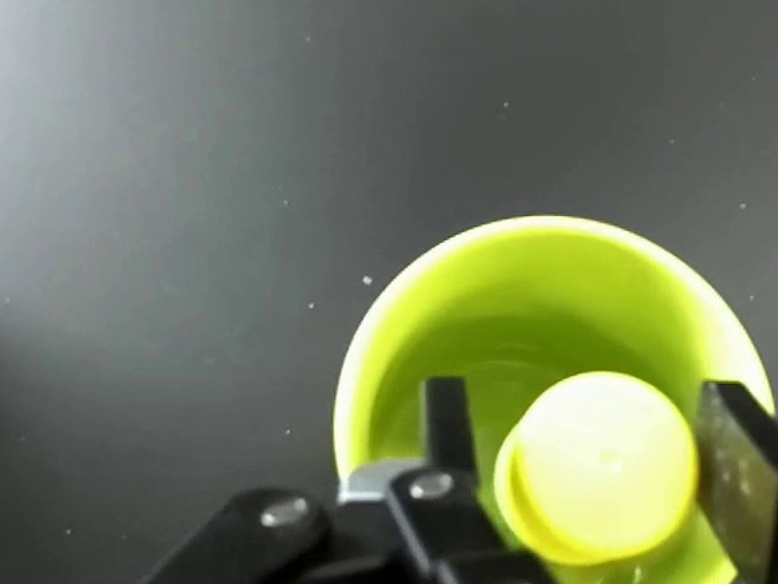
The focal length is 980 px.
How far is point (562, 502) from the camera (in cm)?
15.6
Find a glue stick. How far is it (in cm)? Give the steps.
Position in the image: (606, 463)
Edge pixels: (595, 372), (595, 565)
Span in the image = 565 − 372 = 193 px
True span ≈ 3.1 cm
Depth = focal length × true span / span in the image = 980 × 3.1 / 193 = 15.7 cm
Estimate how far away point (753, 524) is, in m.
0.14
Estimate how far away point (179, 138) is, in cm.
30.7
